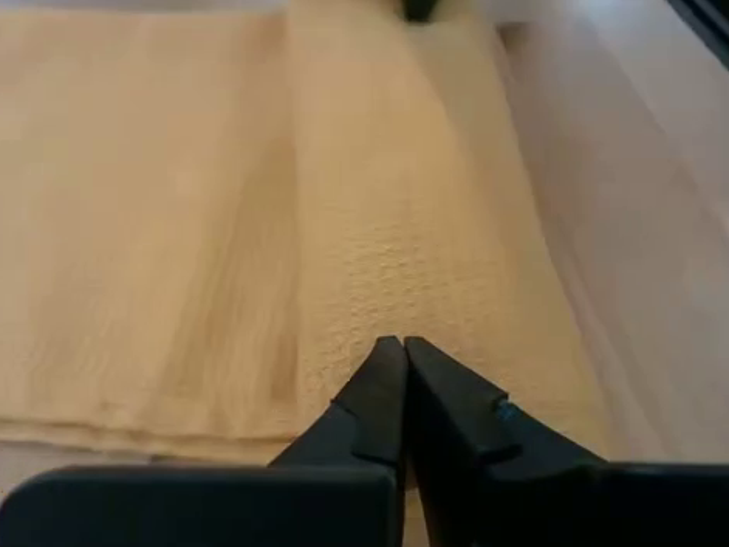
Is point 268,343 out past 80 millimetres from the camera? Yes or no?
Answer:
yes
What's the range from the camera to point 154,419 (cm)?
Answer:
The depth is 14.2 centimetres.
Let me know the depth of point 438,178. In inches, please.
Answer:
5.6 inches, roughly.
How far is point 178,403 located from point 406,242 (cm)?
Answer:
Somewhere around 8.1 centimetres.
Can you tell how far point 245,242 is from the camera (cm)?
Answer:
Looks like 18.3 centimetres.
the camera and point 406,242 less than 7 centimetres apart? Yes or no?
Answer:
no
